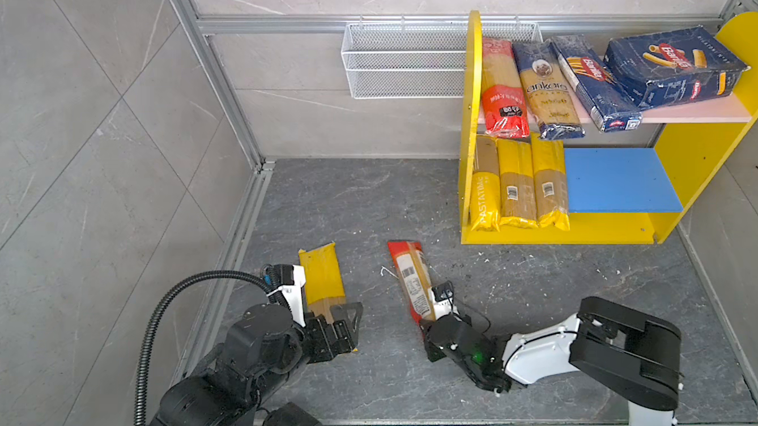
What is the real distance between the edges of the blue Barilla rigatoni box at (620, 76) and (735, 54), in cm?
22.2
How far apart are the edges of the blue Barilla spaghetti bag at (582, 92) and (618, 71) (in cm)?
9.2
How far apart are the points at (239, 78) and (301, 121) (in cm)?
18.8
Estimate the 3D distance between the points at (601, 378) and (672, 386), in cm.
7.5
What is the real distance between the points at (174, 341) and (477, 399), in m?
0.664
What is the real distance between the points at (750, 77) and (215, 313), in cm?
117.5
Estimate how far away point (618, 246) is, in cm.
102.9
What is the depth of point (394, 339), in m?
0.891
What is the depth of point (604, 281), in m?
0.977
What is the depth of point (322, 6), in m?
0.912
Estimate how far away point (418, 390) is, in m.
0.822
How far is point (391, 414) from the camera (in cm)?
79.7
